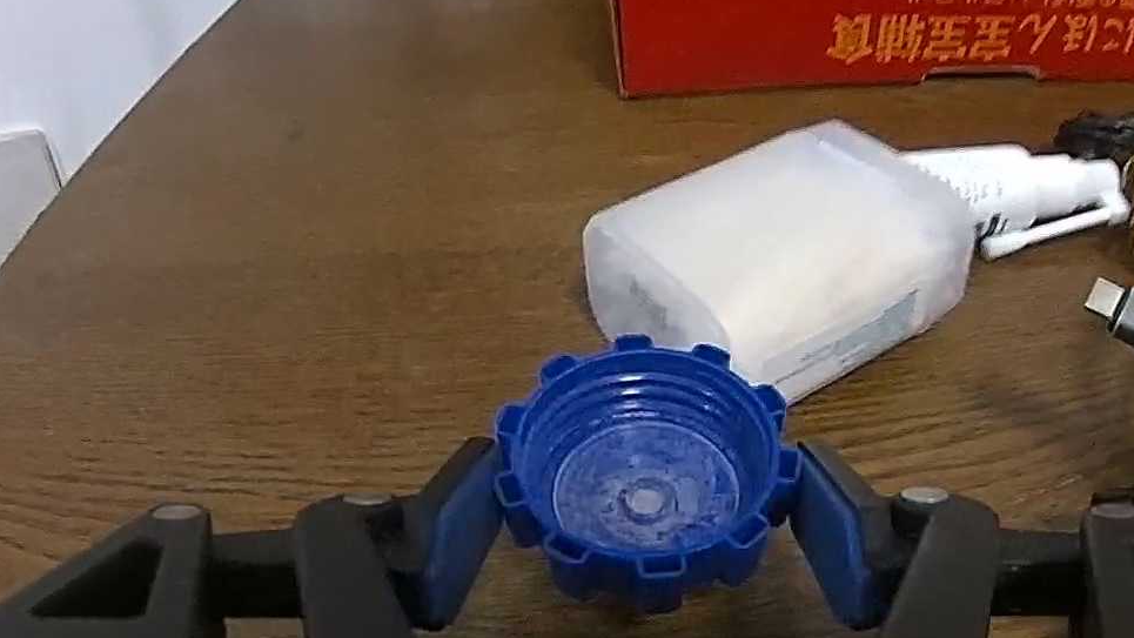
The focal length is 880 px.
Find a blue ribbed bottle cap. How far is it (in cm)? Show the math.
Location: (643, 481)
Edge pixels: (505, 522), (783, 421)
Apparent span = sqrt((783 - 505)**2 + (522 - 421)**2) = 296 px
True span ~ 4.9 cm
Distance = focal length * true span / apparent span = 880 * 4.9 / 296 = 14.6 cm
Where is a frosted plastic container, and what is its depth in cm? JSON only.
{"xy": [772, 257], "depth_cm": 20.5}
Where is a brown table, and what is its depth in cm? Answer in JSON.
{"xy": [243, 222], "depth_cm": 29.5}
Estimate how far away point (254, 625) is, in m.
0.162
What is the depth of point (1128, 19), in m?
0.354
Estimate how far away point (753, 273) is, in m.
0.200
